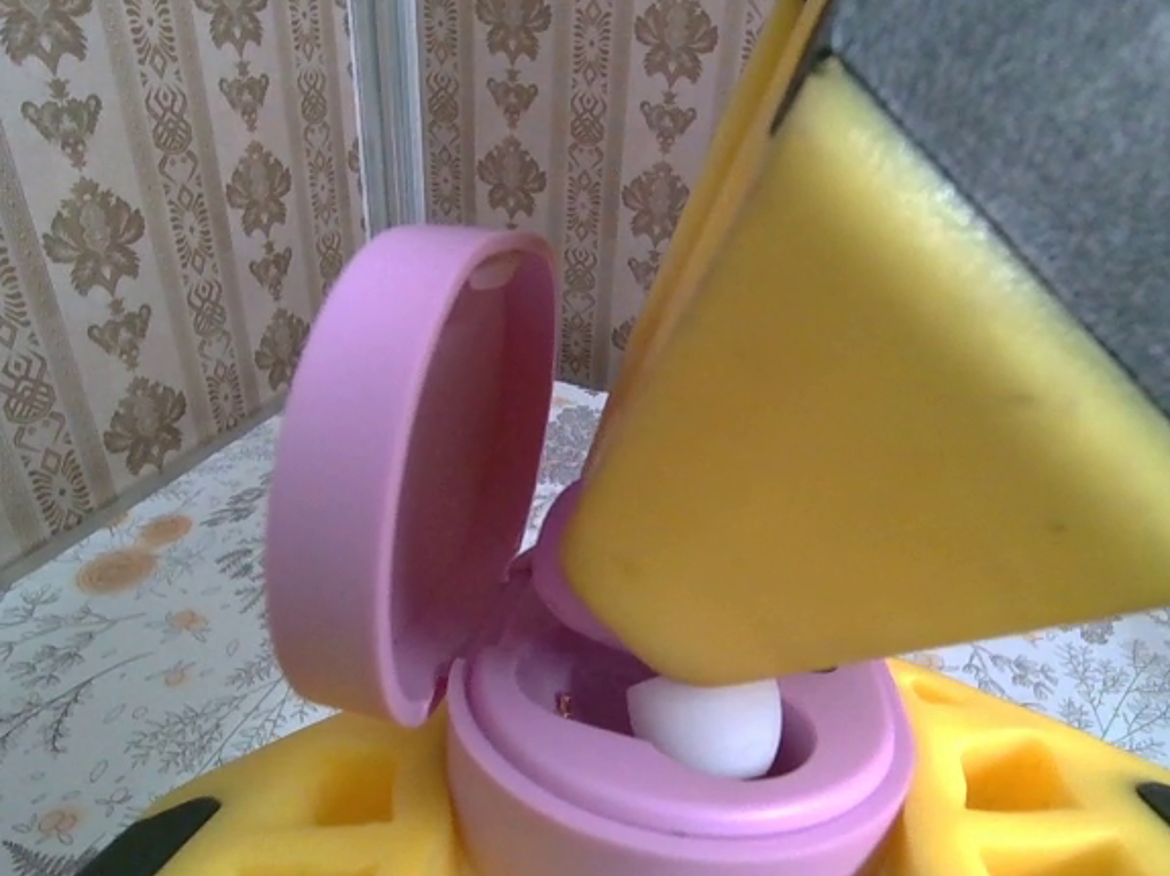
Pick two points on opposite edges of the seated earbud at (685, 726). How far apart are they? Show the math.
Physical span ≈ 1.2 cm
Endpoints: (633, 725), (780, 730)
Apparent span = √((780 - 633)² + (730 - 725)²) = 147 px
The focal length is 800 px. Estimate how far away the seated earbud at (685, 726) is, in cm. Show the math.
Distance = focal length · physical span / apparent span = 800 · 1.2 / 147 = 6.5 cm
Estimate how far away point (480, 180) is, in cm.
72.9
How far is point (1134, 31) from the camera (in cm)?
3.7
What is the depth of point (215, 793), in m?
0.066
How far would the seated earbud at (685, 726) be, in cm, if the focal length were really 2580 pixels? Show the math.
Distance = focal length · physical span / apparent span = 2580 · 1.2 / 147 = 21.1 cm
